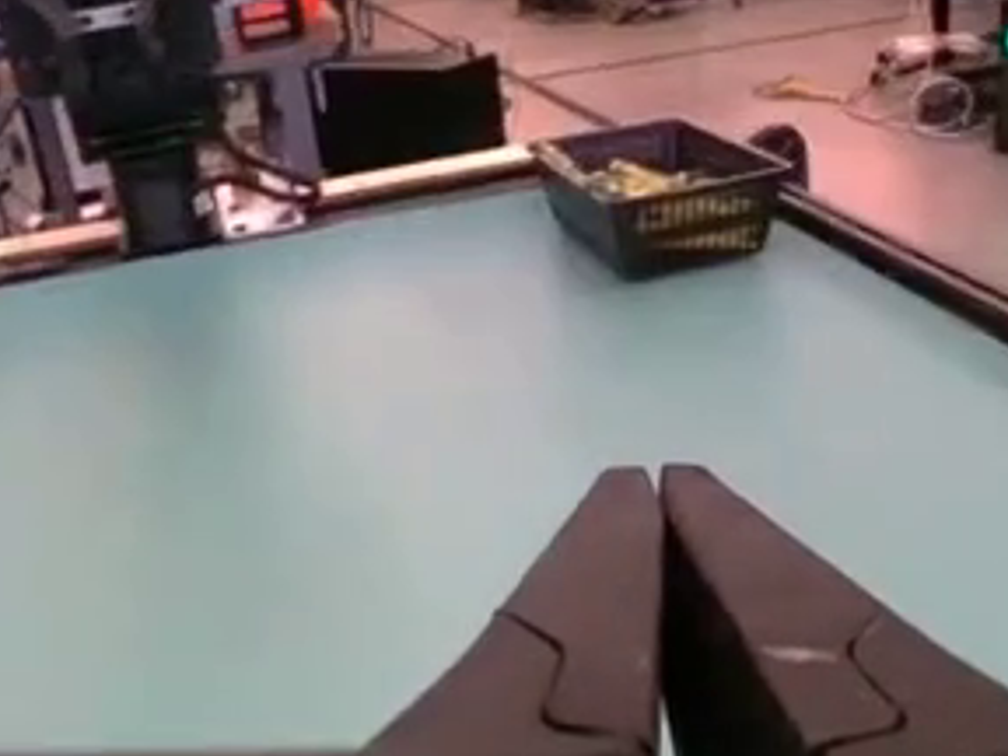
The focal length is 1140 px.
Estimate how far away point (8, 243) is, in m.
0.745
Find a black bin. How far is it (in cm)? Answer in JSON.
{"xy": [694, 225], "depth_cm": 63.2}
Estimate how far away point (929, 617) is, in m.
0.352
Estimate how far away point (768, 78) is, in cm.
427.9
